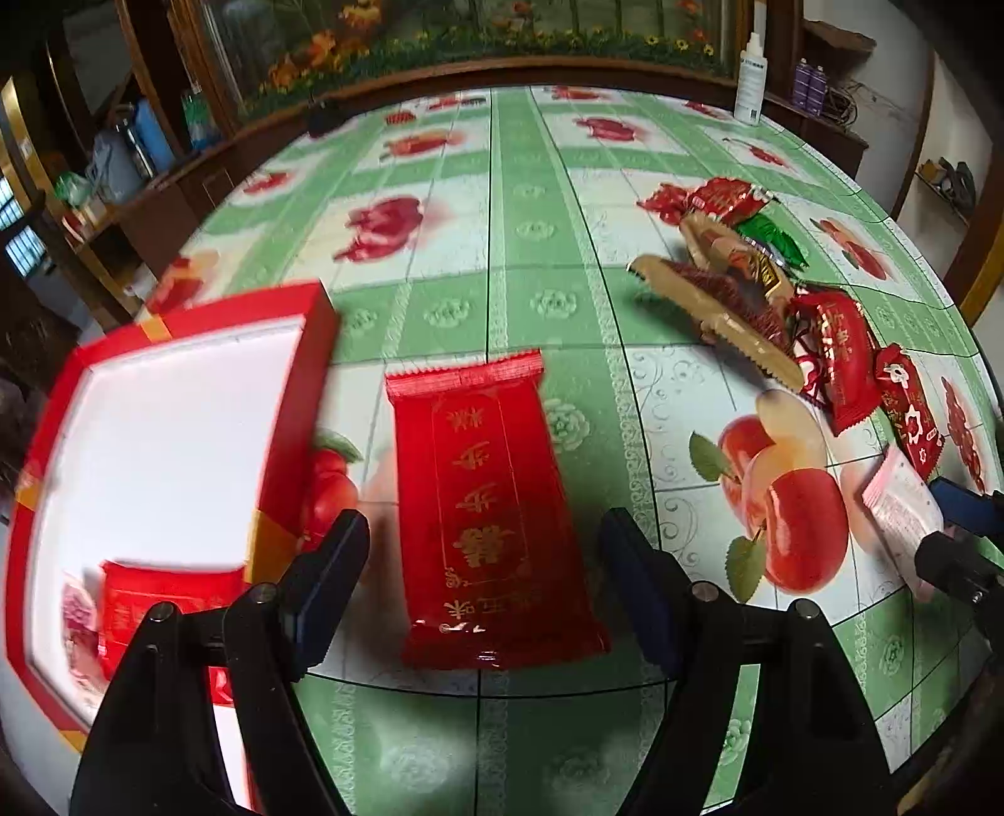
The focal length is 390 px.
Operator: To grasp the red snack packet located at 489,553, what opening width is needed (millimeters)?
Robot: Around 52 mm
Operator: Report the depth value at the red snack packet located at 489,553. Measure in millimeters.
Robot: Around 109 mm
